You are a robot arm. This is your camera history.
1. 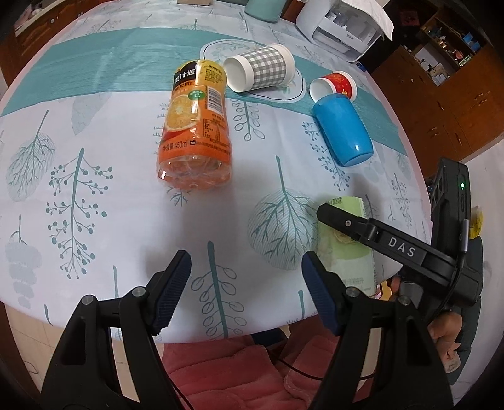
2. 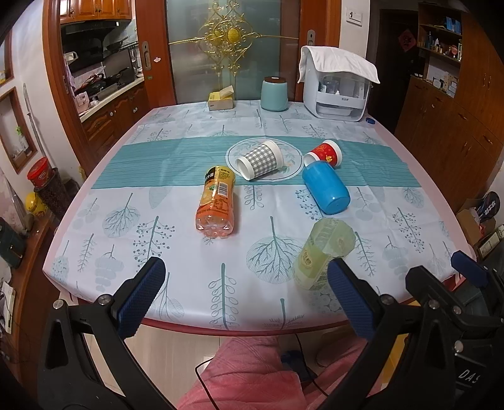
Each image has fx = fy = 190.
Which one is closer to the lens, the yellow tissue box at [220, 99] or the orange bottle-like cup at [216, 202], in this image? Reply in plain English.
In this photo, of the yellow tissue box at [220, 99] and the orange bottle-like cup at [216, 202], the one closer to the camera is the orange bottle-like cup.
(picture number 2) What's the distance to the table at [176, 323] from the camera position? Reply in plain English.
The estimated depth of the table at [176, 323] from the camera is 10.0 inches.
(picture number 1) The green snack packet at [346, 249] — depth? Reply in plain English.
The picture puts the green snack packet at [346, 249] at a depth of 6.5 inches.
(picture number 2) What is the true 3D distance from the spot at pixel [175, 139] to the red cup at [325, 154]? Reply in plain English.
The estimated distance from the red cup at [325, 154] to the spot at pixel [175, 139] is 18.5 inches.
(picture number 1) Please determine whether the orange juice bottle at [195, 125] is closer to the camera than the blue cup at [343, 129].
yes
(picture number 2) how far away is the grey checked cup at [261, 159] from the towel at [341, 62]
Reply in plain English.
As the crow flies, the towel at [341, 62] to the grey checked cup at [261, 159] is 21.6 inches.
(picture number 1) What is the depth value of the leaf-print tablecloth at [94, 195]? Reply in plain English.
The range from the camera to the leaf-print tablecloth at [94, 195] is 5.7 inches.
